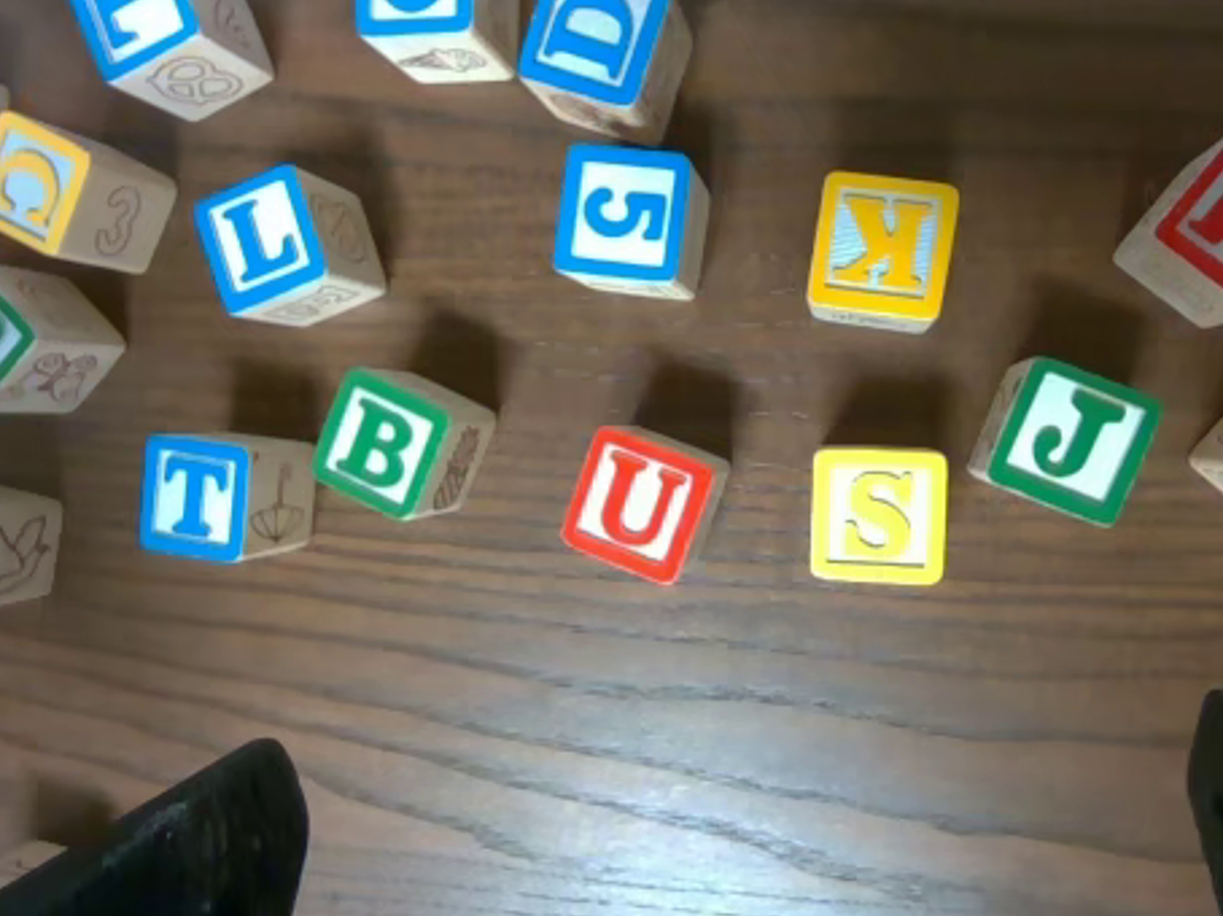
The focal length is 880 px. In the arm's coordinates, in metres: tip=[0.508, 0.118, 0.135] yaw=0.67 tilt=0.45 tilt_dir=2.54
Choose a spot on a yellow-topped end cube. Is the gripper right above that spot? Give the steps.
Yellow-topped end cube: pixel (36, 168)
Where the gripper would land: (796, 608)
Error right in the image: about -0.196 m
Error up in the image: about 0.115 m
Image right, in the arm's axes = (cos(yaw), sin(yaw)) = (cos(0.67), sin(0.67)) = (0.784, 0.621)
Image up, in the arm's axes = (-sin(yaw), cos(yaw)) = (-0.621, 0.784)
Move = error right * image right + error up * image up = -0.196 * (0.784, 0.621) + 0.115 * (-0.621, 0.784) = (-0.225, -0.032) m
Target = tip + move = (0.508, 0.118) + (-0.225, -0.032) = (0.283, 0.086) m
Distance to move = sqrt((-0.225)^2 + (-0.032)^2) = 0.227 m
Lined up (within 0.02 m)? 0.227 >= 0.02, so no
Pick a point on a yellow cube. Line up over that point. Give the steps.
Yellow cube: pixel (879, 488)
Where the gripper would land: (796, 608)
Error right in the image: about 0.020 m
Error up in the image: about 0.032 m
Image right, in the arm's axes = (cos(yaw), sin(yaw)) = (cos(0.67), sin(0.67)) = (0.784, 0.621)
Image up, in the arm's axes = (-sin(yaw), cos(yaw)) = (-0.621, 0.784)
Move = error right * image right + error up * image up = 0.020 * (0.784, 0.621) + 0.032 * (-0.621, 0.784) = (-0.004, 0.038) m
Target = tip + move = (0.508, 0.118) + (-0.004, 0.038) = (0.504, 0.156) m
Distance to move = sqrt((-0.004)^2 + 0.038^2) = 0.038 m
Lined up before the move (within 0.02 m)? 0.038 >= 0.02, so no
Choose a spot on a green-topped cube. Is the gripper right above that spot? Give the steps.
Green-topped cube: pixel (1070, 424)
Where the gripper would land: (796, 608)
Error right in the image: about 0.061 m
Error up in the image: about 0.047 m
Image right, in the arm's axes = (cos(yaw), sin(yaw)) = (cos(0.67), sin(0.67)) = (0.784, 0.621)
Image up, in the arm's axes = (-sin(yaw), cos(yaw)) = (-0.621, 0.784)
Move = error right * image right + error up * image up = 0.061 * (0.784, 0.621) + 0.047 * (-0.621, 0.784) = (0.019, 0.075) m
Target = tip + move = (0.508, 0.118) + (0.019, 0.075) = (0.527, 0.193) m
Distance to move = sqrt(0.019^2 + 0.075^2) = 0.077 m
Lined up (within 0.02 m)? 0.077 >= 0.02, so no
